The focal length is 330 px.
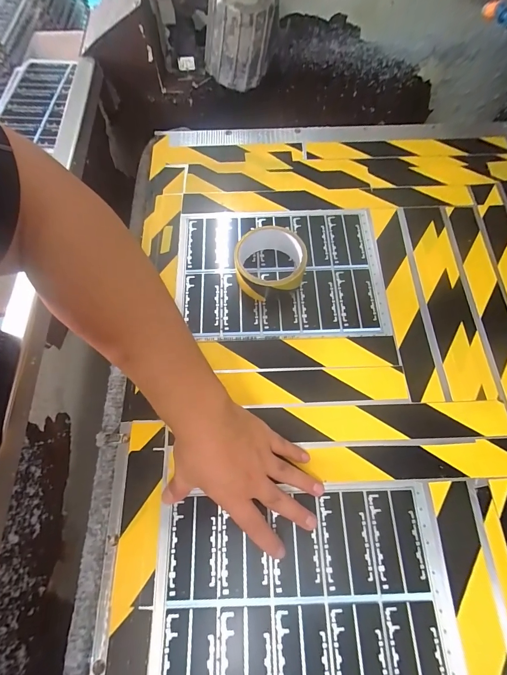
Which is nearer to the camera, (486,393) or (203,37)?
(486,393)

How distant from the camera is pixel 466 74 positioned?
0.68 meters

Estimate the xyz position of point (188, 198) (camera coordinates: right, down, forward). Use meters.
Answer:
(-0.099, -0.211, 0.500)

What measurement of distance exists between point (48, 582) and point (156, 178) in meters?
0.56

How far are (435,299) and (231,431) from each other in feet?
1.06

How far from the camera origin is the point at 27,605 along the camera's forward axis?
0.36m

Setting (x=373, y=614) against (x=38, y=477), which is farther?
(x=38, y=477)

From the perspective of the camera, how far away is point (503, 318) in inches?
16.72

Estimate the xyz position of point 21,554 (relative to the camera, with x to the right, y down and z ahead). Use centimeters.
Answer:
(-25.1, 23.5, 35.6)

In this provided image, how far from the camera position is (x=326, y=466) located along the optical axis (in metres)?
0.36

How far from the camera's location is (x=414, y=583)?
31.6cm

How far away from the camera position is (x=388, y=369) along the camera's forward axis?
39.8cm

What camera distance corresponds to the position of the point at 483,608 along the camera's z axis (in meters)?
0.31

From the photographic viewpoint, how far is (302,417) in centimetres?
37.9

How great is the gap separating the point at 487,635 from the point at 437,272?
0.39 m

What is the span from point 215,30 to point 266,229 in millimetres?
368

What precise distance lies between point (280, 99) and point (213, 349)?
1.987 ft

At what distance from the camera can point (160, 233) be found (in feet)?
1.56

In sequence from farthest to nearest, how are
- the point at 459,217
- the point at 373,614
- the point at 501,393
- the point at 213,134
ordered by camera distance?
1. the point at 213,134
2. the point at 459,217
3. the point at 501,393
4. the point at 373,614

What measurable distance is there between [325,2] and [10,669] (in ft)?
3.35

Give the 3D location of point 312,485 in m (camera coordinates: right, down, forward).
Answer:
(0.061, 0.154, 0.340)

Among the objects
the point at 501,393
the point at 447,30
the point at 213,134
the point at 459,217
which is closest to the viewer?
the point at 501,393

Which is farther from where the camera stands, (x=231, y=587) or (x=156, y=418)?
(x=156, y=418)
